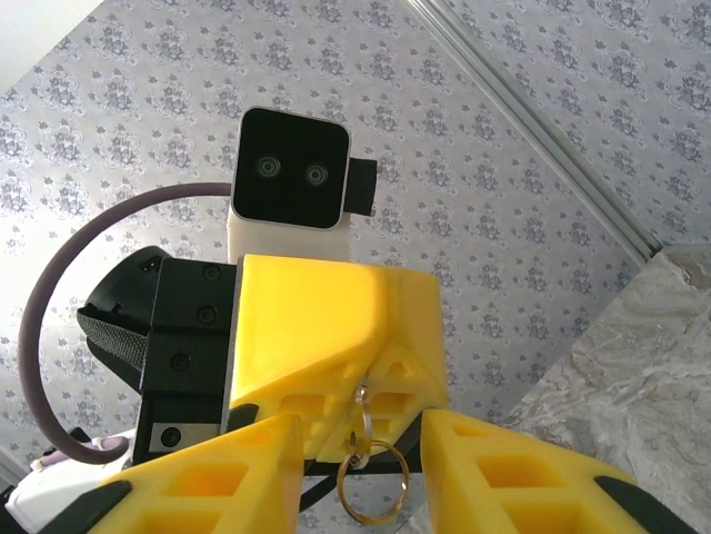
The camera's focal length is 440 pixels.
From this vantage point, how far off is the point at 631,397, in centimetres?
Answer:
approximately 53.0 cm
The point at 522,411 or the point at 526,439, farther from camera?
Answer:
the point at 522,411
Measure how far the point at 522,411 and the point at 471,139 are from each other. Report lengths in centimetres.
Answer:
approximately 45.1 cm
What's the straight distance from the point at 404,36 over to the point at 526,439, in centimetres?
Answer:
approximately 77.6 cm
In this picture, how far from the camera is the point at 176,486, in centimetres?
Answer:
approximately 6.6 cm
How far is the point at 81,423 from where the picture was taken, in centimetres?
Answer:
approximately 67.9 cm
Please tell me the depth of the point at 471,139 as seen from the camera. Report lengths in centimetres.
Answer:
approximately 74.0 cm
